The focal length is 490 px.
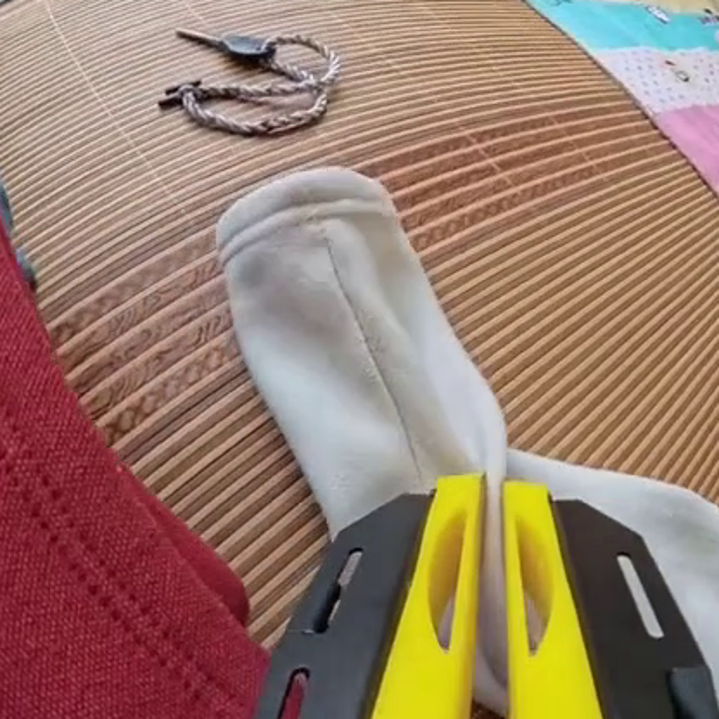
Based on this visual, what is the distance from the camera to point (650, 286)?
333 millimetres

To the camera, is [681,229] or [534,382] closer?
[534,382]

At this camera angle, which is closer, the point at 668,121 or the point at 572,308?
the point at 572,308

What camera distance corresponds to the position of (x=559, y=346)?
28.5 centimetres

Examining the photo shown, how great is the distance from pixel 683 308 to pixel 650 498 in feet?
0.620

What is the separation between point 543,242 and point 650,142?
0.818ft

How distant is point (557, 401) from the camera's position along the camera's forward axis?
0.879 ft

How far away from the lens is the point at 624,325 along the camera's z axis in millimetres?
309

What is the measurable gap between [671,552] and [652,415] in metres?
0.095

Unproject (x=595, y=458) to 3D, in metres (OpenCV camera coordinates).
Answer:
(0.135, 0.054, 0.255)

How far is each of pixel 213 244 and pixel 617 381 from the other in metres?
0.254

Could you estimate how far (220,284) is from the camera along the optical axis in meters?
0.257

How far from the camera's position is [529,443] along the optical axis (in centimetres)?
25.2

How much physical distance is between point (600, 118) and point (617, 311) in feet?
0.774

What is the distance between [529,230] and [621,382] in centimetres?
12.1

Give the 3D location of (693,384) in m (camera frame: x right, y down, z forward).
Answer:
(0.238, 0.007, 0.300)

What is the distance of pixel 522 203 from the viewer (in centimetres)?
33.2

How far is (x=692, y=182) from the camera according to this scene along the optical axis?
1.393ft

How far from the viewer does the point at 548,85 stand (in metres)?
0.417

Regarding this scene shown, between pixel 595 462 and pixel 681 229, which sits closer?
pixel 595 462

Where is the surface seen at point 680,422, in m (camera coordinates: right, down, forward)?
(0.214, 0.034, 0.281)
